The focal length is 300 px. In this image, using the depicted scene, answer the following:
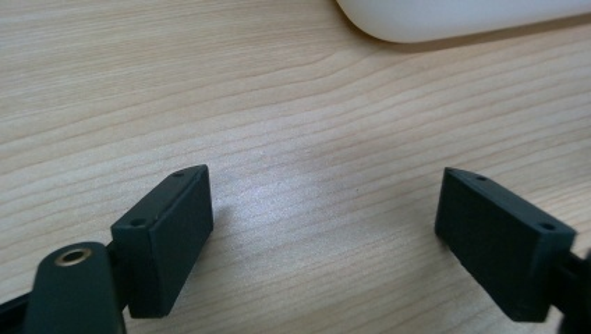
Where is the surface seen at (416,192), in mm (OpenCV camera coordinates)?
(45, 9, 112)

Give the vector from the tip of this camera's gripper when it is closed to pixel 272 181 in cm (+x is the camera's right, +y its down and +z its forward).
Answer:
(-1.8, -0.2, 0.0)

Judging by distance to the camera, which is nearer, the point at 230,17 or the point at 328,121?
the point at 328,121

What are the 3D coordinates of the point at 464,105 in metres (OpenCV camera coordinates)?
(0.074, -0.027, 0.131)

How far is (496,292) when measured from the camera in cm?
7.0

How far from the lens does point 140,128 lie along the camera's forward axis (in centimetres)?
12.4

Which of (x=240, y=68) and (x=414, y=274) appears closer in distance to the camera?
(x=414, y=274)

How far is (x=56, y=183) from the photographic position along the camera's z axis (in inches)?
4.44

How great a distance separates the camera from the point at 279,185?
11.3 cm

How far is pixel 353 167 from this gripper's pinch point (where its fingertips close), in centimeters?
1.5

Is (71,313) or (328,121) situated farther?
(328,121)

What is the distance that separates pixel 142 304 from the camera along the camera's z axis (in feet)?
0.21

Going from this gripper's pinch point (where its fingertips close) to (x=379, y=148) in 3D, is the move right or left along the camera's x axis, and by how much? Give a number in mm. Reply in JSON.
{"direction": "right", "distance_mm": 24}

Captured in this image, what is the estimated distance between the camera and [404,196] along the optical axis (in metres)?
0.11

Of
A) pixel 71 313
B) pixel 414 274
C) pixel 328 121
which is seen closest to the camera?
pixel 71 313

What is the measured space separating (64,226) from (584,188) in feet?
0.62

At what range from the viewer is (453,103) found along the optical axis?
0.431ft

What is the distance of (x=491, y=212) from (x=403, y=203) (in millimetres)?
40

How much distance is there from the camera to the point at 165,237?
0.212 feet

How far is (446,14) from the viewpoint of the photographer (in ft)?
0.41

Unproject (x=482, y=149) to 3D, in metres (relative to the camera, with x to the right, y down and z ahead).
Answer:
(0.075, -0.007, 0.120)

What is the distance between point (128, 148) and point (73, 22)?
88 mm

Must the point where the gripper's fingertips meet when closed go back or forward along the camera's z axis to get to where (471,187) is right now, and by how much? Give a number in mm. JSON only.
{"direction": "back", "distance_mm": 36}

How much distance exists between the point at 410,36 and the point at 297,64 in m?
0.05

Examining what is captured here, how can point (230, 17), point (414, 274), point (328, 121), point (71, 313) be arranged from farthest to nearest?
point (230, 17) → point (328, 121) → point (414, 274) → point (71, 313)

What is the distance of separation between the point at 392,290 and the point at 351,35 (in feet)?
0.39

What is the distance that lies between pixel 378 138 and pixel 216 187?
6.7 cm
